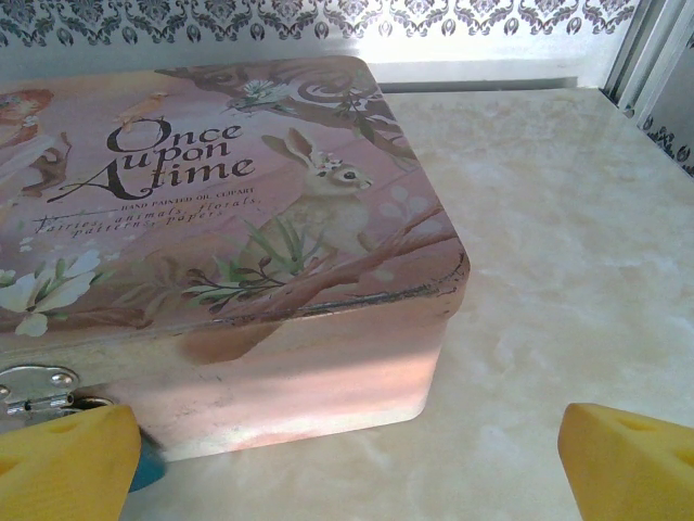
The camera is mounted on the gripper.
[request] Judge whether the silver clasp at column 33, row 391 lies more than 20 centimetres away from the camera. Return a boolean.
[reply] false
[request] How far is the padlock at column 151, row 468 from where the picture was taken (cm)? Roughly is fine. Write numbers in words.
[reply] sixteen centimetres
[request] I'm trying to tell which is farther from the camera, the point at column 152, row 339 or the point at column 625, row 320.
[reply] the point at column 625, row 320
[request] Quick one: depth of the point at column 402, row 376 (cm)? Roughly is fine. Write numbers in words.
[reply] fifteen centimetres
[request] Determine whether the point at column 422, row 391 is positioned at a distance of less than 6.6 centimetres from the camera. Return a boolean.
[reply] false
